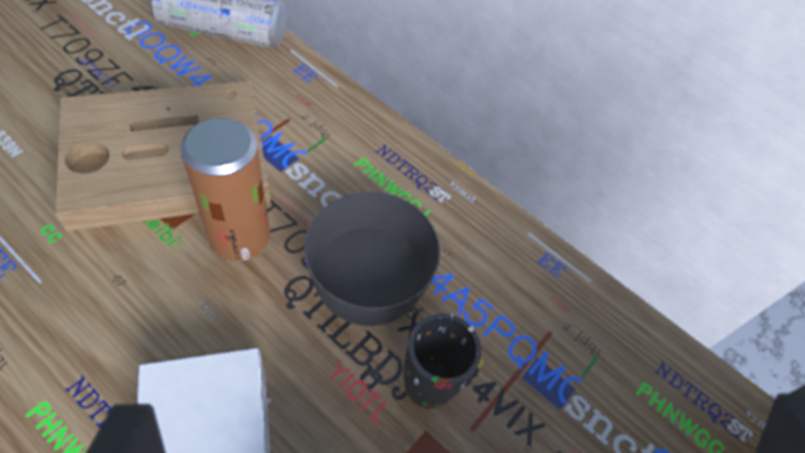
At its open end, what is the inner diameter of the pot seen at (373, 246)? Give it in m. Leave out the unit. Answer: 0.11
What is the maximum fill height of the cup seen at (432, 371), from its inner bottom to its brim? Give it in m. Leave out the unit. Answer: 0.08
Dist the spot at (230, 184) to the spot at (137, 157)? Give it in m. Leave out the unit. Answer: 0.17
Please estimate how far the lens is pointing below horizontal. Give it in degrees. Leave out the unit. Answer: 57
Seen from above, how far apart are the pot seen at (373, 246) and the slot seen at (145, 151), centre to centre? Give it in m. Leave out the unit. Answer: 0.23
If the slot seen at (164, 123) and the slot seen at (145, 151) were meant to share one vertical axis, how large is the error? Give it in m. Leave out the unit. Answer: 0.04
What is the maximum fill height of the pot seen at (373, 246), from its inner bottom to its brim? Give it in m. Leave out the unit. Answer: 0.05
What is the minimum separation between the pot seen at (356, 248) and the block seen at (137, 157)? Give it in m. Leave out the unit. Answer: 0.07
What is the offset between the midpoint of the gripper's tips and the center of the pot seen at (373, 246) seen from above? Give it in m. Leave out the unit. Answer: 0.23
